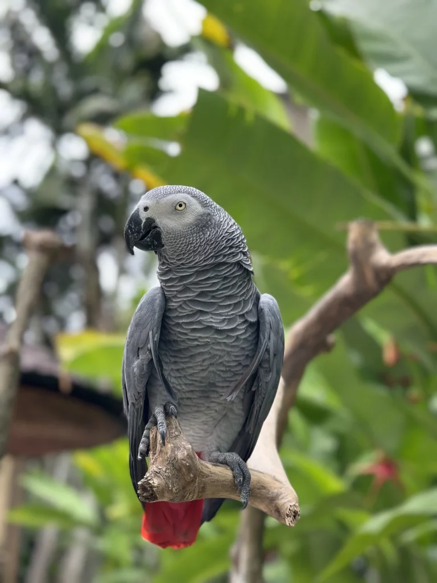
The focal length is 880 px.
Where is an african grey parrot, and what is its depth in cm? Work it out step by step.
Location: (198, 349)
Endpoints: (192, 541), (195, 189)
Apparent span = sqrt((195 - 192)^2 + (541 - 189)^2) = 352 px
Actual span: about 30.0 cm
Distance from the camera = focal length * actual span / apparent span = 880 * 30.0 / 352 = 75.0 cm
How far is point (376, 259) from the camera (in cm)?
108.5
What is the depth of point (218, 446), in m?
0.842
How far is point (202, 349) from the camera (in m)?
0.753
